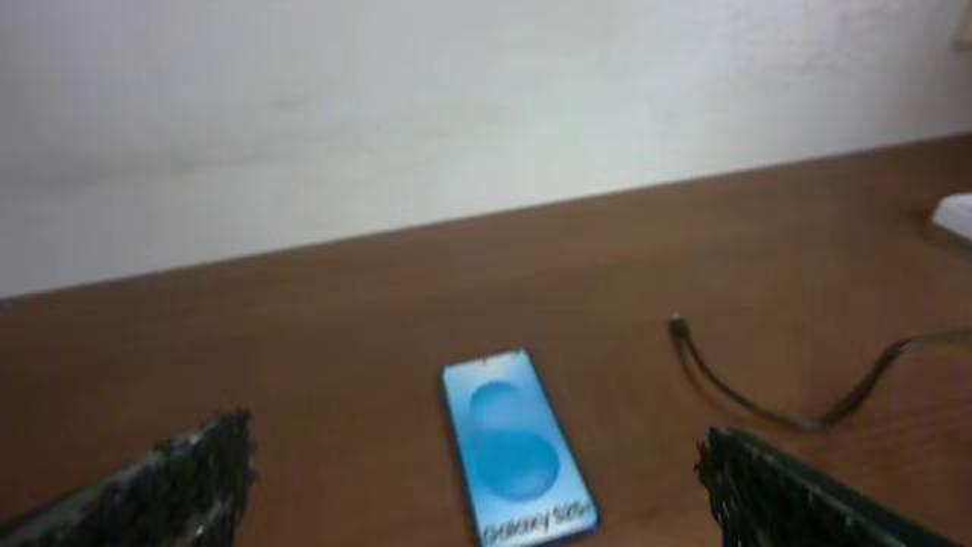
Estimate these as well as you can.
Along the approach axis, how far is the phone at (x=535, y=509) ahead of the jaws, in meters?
0.143m.
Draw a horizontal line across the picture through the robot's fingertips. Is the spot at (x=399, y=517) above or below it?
Below.
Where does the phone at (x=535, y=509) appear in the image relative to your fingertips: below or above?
Below.
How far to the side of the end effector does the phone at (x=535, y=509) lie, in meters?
Right: 0.031m.
